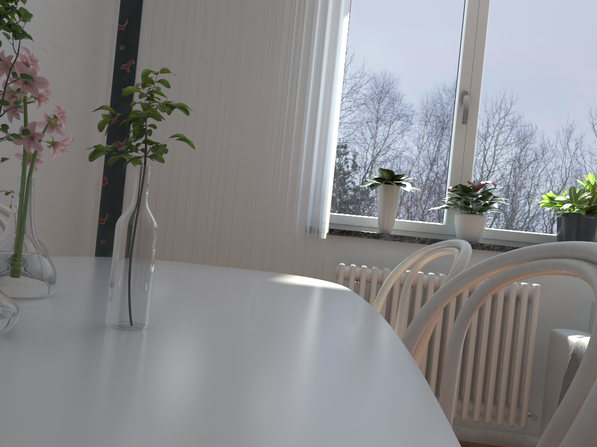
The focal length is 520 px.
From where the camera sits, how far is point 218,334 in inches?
23.6

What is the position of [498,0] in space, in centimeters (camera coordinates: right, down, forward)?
(105, -121, 270)

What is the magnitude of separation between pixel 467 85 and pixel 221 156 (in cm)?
131

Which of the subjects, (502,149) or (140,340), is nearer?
(140,340)

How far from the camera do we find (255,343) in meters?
0.57

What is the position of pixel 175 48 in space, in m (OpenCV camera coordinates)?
(-0.60, -0.91, 2.53)

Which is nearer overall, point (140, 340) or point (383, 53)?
point (140, 340)

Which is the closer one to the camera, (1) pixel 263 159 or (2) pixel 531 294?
(2) pixel 531 294

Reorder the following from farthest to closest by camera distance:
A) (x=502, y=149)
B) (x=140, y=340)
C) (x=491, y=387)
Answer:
(x=502, y=149) → (x=491, y=387) → (x=140, y=340)

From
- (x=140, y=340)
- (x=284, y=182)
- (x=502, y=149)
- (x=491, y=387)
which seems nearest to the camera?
(x=140, y=340)

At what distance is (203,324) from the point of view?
65cm

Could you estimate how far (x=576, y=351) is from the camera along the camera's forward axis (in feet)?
6.29

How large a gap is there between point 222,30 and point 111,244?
1.21 metres

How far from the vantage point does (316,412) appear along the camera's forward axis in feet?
1.22

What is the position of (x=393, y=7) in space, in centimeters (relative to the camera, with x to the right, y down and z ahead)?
(51, -120, 275)

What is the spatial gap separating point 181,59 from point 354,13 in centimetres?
96

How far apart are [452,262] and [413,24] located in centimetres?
129

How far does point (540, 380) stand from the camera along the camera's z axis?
7.91 feet

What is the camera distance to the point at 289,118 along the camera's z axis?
2.47 meters

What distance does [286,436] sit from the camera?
0.32 metres

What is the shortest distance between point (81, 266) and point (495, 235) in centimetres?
210

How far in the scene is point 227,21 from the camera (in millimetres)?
2497

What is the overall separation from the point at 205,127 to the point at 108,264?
4.44ft
